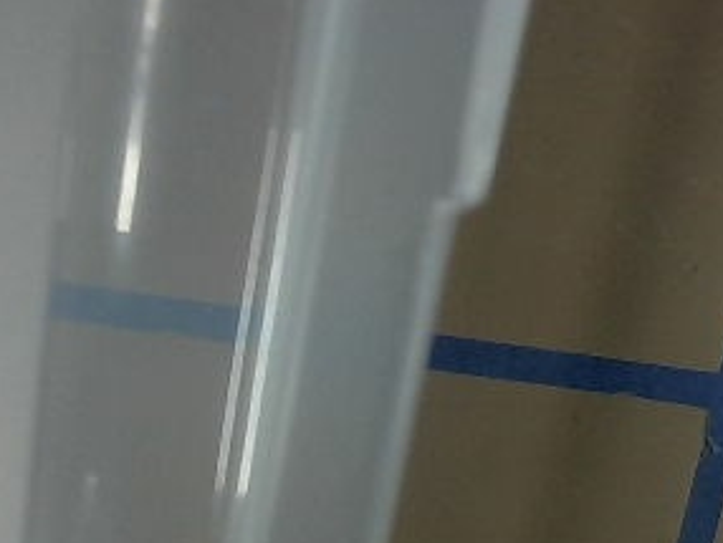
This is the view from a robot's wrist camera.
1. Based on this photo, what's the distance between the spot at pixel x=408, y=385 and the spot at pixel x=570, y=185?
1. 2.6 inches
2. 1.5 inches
1
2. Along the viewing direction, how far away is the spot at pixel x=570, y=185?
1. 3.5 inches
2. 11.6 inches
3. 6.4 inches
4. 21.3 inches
2
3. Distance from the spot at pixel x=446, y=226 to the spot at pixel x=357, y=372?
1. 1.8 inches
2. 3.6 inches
1
